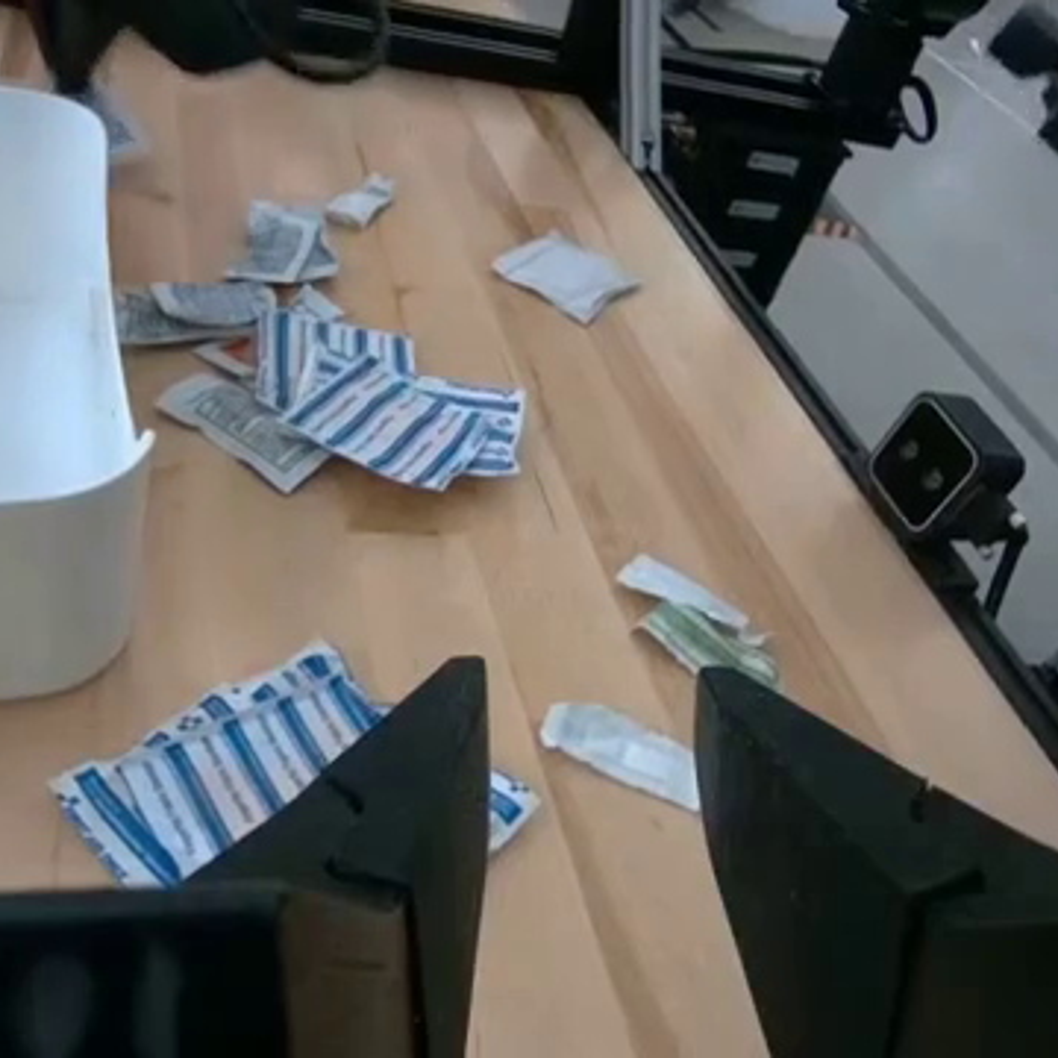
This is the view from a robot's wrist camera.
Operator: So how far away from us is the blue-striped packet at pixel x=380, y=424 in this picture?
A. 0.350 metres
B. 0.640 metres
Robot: A.
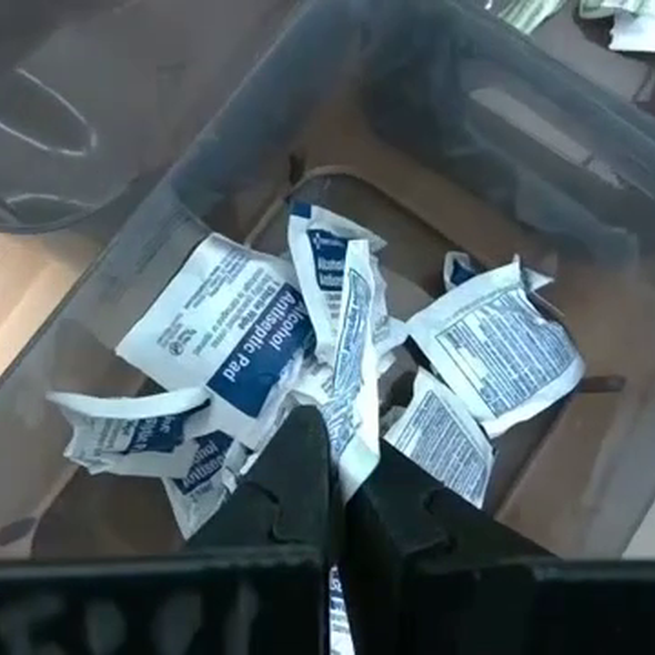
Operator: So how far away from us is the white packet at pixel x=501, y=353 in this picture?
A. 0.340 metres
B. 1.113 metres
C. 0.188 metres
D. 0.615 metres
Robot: C.
